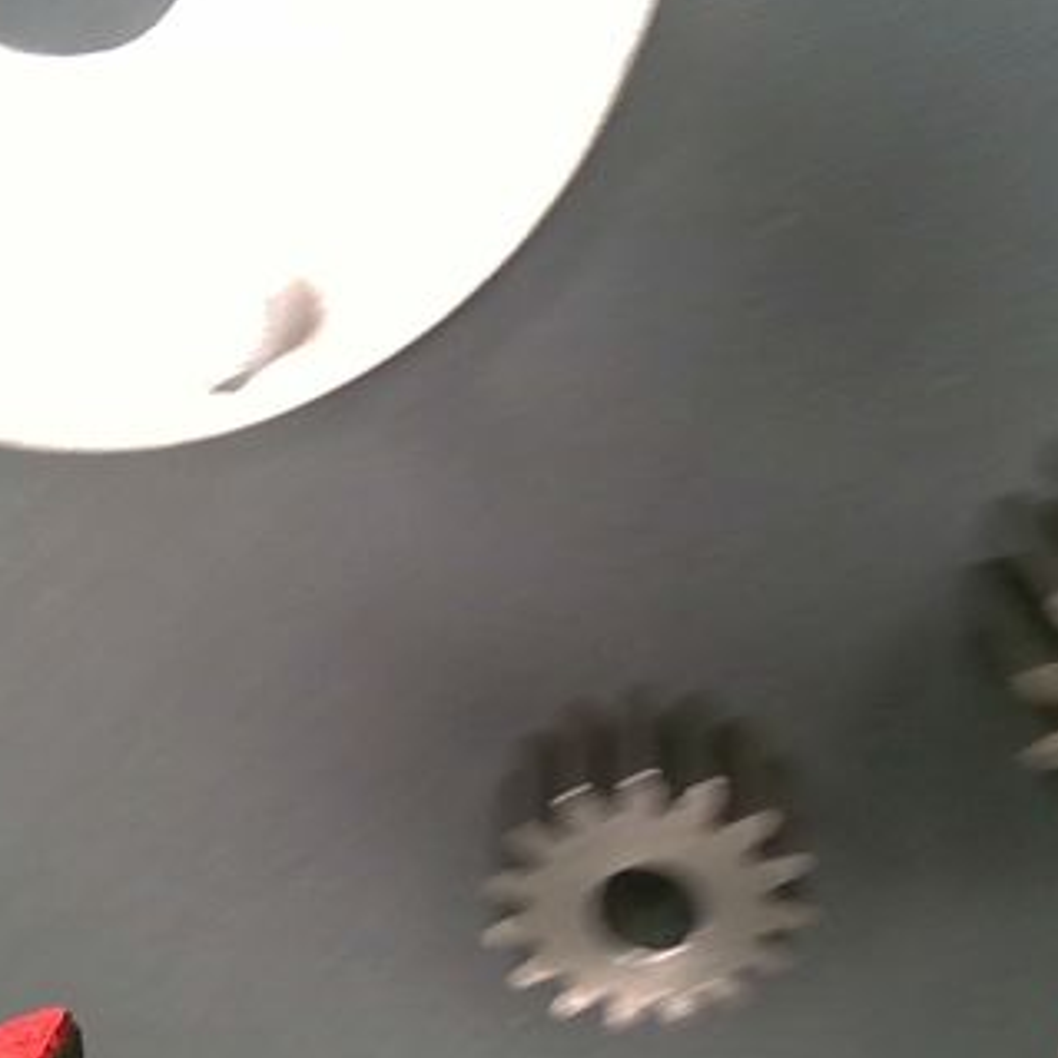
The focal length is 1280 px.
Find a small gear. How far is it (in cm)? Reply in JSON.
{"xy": [651, 890], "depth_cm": 17.2}
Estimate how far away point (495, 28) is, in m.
0.132
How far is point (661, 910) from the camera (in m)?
0.172
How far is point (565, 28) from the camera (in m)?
0.132
